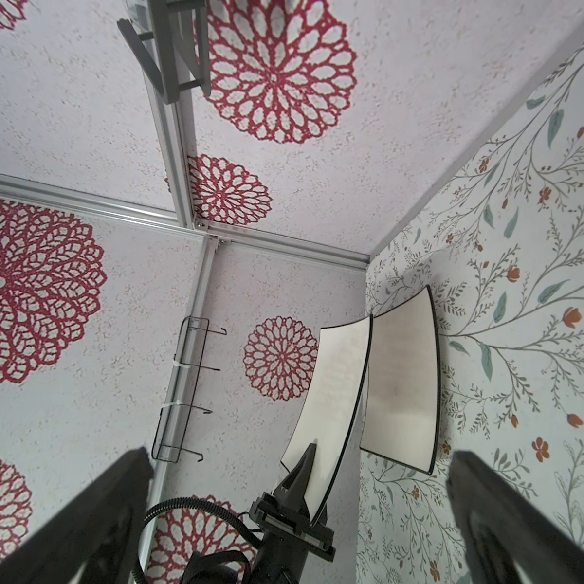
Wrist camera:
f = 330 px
In this image, how far are the gripper's fingertips from the cream square plate seen at (x=335, y=383)?
[1] 27.2 cm
[2] 39.2 cm
[2] 39.2 cm

